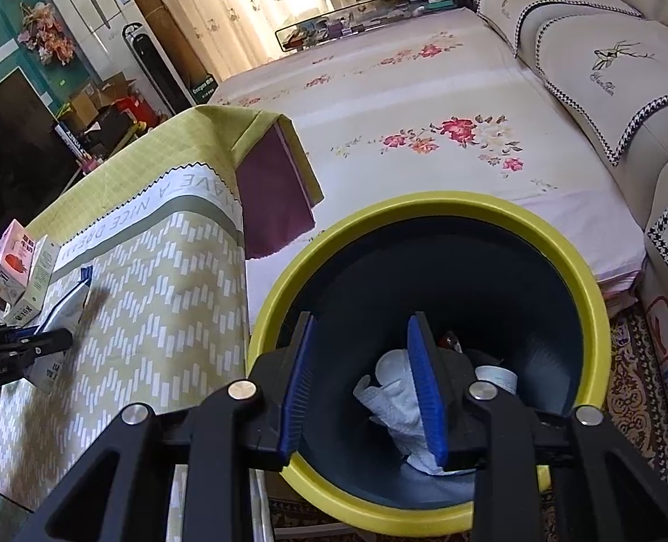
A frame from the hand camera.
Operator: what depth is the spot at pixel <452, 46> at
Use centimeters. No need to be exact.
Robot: 136
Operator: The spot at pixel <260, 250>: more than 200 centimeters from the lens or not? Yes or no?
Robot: No
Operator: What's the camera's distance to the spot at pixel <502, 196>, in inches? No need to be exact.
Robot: 32
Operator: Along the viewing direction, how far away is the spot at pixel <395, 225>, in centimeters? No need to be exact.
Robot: 27
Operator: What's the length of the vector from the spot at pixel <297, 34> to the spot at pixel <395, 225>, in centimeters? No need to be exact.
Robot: 240
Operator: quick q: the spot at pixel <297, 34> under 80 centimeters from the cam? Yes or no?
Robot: No
